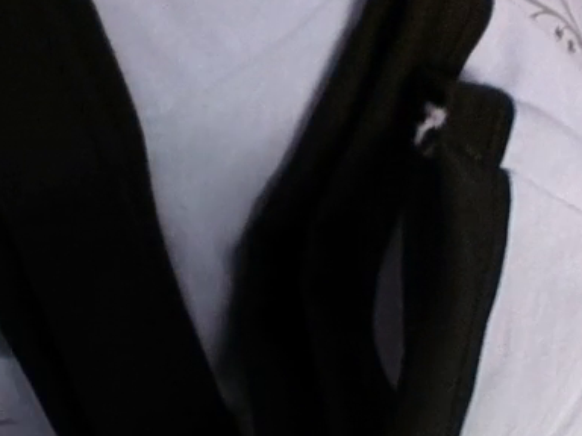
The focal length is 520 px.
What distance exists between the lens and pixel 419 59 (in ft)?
0.226

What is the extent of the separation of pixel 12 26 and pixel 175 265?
4.3 centimetres

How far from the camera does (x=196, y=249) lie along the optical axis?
0.079m

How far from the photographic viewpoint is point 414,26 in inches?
2.67

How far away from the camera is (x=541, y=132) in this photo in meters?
0.087

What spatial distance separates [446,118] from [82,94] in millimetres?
49

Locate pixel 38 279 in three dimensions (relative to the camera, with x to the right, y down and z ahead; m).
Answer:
(-0.035, 0.008, 0.066)

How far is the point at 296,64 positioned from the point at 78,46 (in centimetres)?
3.3

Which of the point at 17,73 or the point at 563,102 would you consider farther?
the point at 563,102

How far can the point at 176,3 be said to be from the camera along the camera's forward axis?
0.243 ft

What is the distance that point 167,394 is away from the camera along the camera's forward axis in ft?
0.239

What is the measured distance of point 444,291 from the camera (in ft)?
0.191

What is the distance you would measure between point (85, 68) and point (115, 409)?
51 millimetres

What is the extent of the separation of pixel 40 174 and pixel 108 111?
0.52 inches

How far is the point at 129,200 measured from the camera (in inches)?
2.74

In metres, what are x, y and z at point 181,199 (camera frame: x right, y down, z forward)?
(-0.016, -0.003, 0.076)

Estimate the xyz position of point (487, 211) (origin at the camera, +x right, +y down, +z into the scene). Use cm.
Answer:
(2.5, -0.1, 6.4)

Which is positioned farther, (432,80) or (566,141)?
(566,141)

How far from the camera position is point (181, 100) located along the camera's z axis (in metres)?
0.075
